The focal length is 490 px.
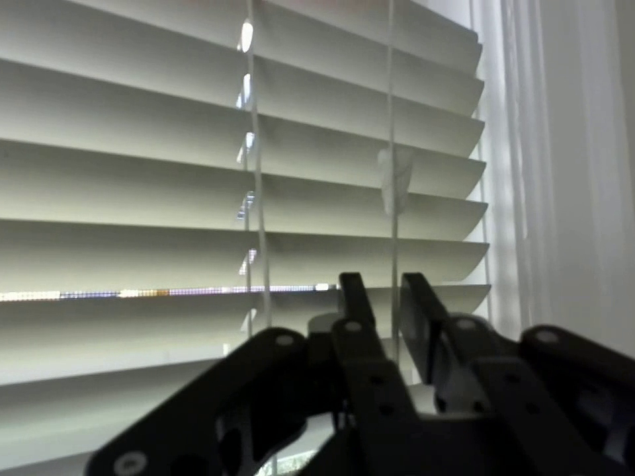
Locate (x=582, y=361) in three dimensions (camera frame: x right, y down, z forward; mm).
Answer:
(60, 28, 112)

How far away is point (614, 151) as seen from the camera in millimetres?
281

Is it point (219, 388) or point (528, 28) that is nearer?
point (219, 388)

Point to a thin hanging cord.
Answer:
[395,255]

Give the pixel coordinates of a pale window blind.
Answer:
(69,192)

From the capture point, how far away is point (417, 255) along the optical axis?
212 mm

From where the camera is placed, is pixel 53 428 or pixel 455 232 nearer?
pixel 53 428

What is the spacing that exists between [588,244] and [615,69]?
0.111m

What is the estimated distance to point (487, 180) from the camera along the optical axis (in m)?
0.247

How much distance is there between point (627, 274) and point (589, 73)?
11.3cm

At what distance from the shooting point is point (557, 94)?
0.839 ft

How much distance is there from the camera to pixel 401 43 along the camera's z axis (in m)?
0.228

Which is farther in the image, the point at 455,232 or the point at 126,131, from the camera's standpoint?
the point at 455,232

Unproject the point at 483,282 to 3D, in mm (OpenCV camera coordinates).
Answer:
(82, 22, 243)

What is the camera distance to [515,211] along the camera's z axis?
24.0 centimetres

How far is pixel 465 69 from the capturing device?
0.247 meters

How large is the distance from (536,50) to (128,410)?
0.248m

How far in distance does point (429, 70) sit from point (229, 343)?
0.159 m

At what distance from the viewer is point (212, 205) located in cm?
17.6
